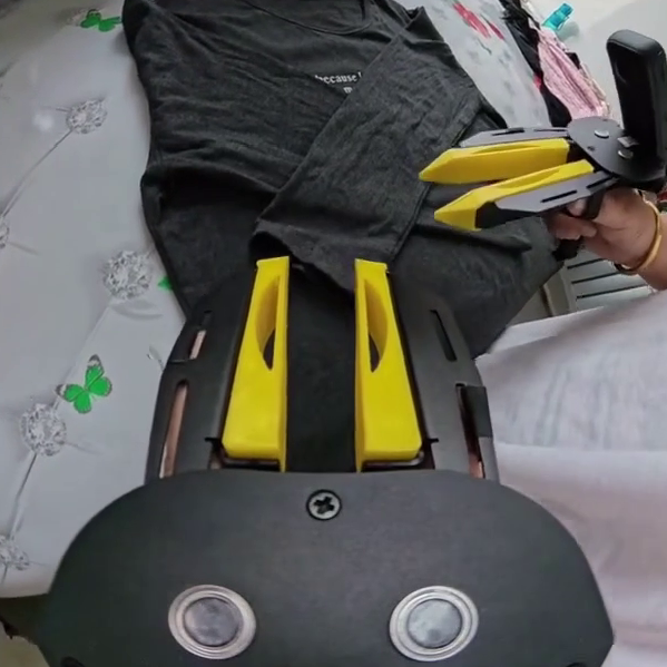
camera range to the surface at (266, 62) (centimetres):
26
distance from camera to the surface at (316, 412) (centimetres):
28
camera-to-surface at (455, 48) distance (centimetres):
48
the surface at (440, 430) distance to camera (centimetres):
7
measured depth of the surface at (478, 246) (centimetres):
39
